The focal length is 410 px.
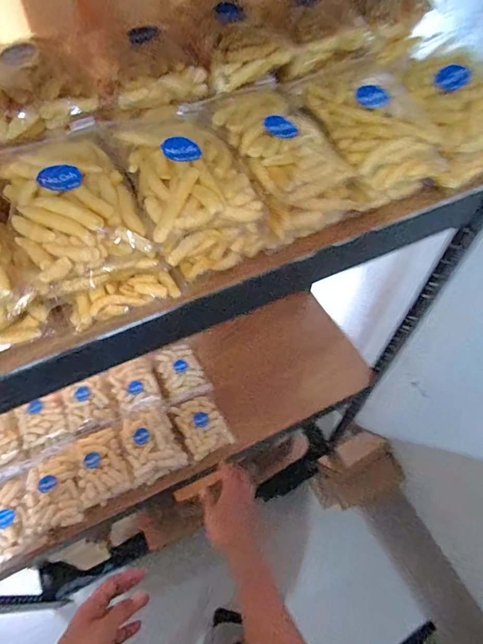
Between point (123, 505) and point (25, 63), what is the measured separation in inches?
25.59

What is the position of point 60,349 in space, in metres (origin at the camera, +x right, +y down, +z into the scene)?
(-0.137, 0.021, 0.311)

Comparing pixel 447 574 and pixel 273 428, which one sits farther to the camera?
pixel 447 574

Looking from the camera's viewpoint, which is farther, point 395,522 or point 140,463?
point 395,522

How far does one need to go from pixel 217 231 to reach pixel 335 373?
0.580 m

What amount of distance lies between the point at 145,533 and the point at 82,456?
541 millimetres

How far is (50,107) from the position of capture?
30.5 cm

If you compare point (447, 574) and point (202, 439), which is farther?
point (447, 574)

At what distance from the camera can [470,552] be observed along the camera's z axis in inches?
39.77

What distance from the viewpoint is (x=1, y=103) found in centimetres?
30.0

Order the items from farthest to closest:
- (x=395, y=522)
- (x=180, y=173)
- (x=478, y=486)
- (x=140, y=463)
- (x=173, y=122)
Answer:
(x=395, y=522), (x=478, y=486), (x=140, y=463), (x=173, y=122), (x=180, y=173)

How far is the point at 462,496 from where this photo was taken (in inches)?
41.56

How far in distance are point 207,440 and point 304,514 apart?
0.665 metres

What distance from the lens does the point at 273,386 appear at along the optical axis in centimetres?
86.5

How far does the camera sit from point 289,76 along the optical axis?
0.377 meters

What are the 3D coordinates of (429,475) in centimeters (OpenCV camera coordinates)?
(54.1, 44.4, 118.9)

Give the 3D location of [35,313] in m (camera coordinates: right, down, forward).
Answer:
(-0.153, -0.006, 0.306)

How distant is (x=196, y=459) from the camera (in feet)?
2.464

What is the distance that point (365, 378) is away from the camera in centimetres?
82.2

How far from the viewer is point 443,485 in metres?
1.132

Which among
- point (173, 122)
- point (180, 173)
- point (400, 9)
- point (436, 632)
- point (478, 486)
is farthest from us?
point (436, 632)

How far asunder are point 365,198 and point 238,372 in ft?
1.885

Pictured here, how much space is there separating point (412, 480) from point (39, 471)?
1.044m
